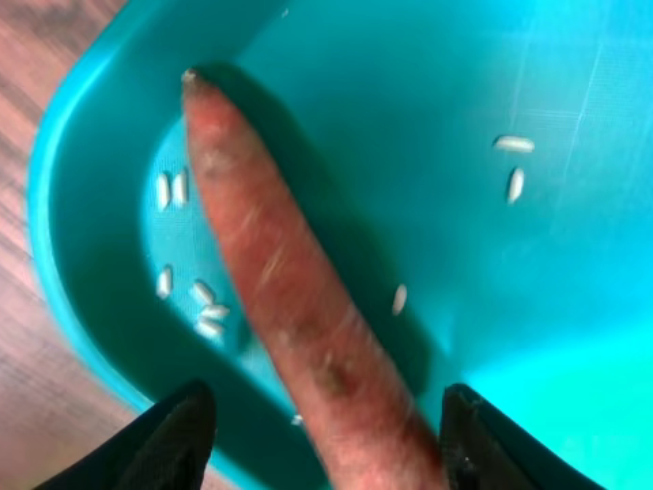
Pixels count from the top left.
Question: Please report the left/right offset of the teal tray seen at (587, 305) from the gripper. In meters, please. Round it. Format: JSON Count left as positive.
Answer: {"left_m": -0.06}

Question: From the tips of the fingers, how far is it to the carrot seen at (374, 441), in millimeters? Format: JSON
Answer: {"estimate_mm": 15}

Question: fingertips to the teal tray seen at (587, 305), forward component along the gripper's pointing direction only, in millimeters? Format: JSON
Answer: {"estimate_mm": 15}

